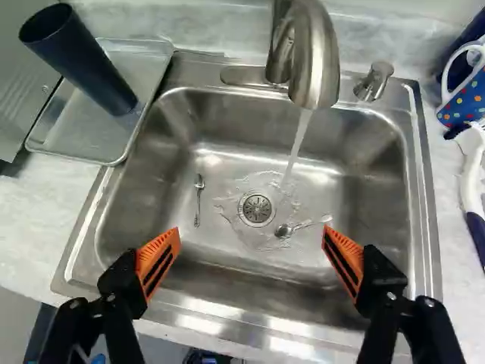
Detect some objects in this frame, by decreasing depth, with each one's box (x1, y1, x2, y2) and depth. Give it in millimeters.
stainless steel sink: [52, 52, 441, 361], 570 mm
metal spoon: [194, 174, 205, 228], 558 mm
metal sink strainer: [238, 193, 275, 228], 549 mm
metal spoon: [274, 214, 333, 238], 514 mm
metal baking tray: [25, 38, 174, 166], 379 mm
metal faucet: [353, 61, 394, 102], 372 mm
dark blue tumbler: [19, 3, 137, 116], 231 mm
metal faucet: [265, 0, 340, 109], 174 mm

